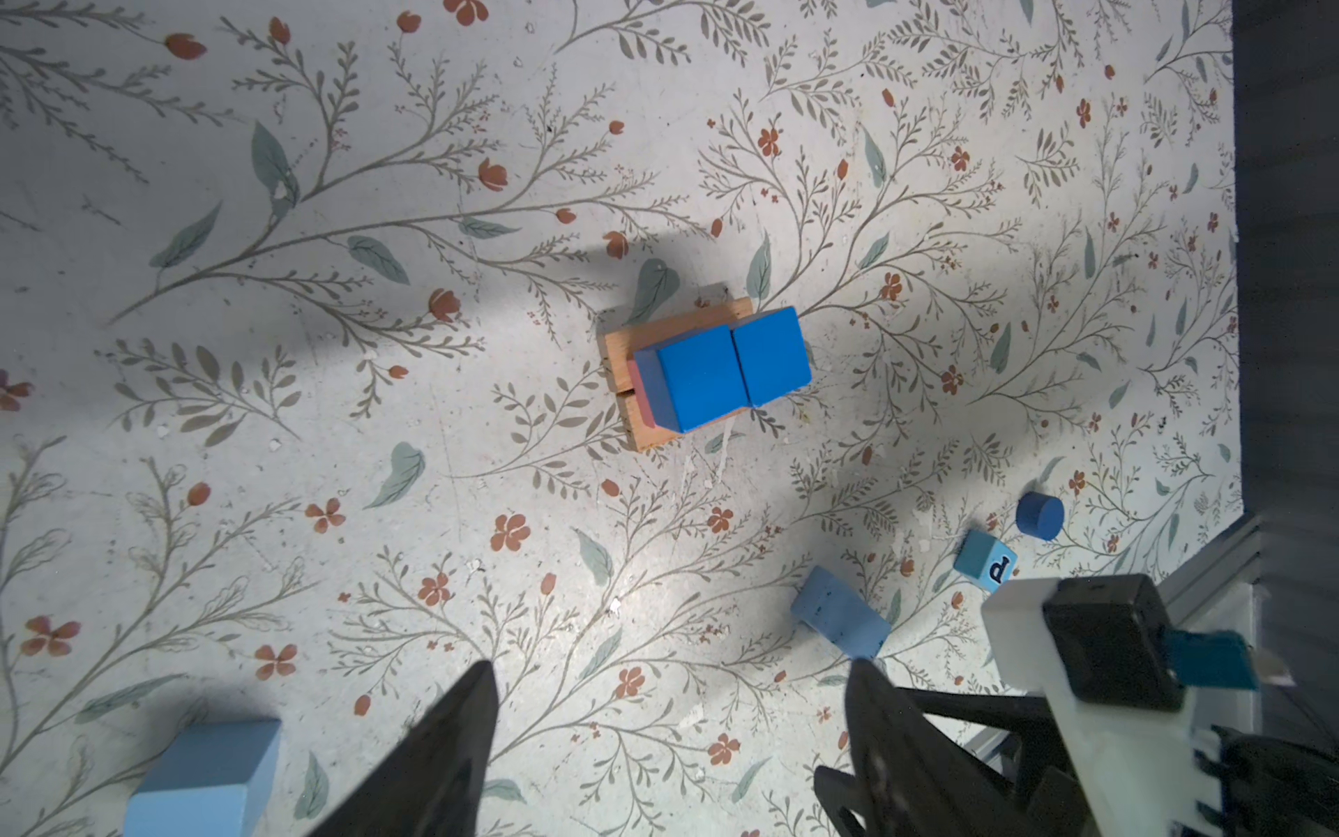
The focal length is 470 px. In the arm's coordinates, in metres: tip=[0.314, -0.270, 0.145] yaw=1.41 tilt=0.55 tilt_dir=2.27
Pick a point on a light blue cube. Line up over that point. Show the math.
Light blue cube: pixel (202, 794)
Going straight down, the gripper lands at: (559, 520)
Error right in the image ≈ -0.118 m
Error up in the image ≈ -0.065 m
Image right, in the arm's axes = (cos(yaw), sin(yaw)) = (cos(1.41), sin(1.41)) = (0.160, 0.987)
Image up, in the arm's axes = (-sin(yaw), cos(yaw)) = (-0.987, 0.160)
Move = error right × image right + error up × image up = -0.118 × (0.160, 0.987) + (-0.065) × (-0.987, 0.160) = (0.045, -0.127) m
New position = tip + move = (0.314, -0.270) + (0.045, -0.127) = (0.359, -0.397) m
Length of the move = √(0.045² + (-0.127)²) = 0.135 m
Already lined up (within 0.02 m)? 0.135 ≥ 0.02, so no
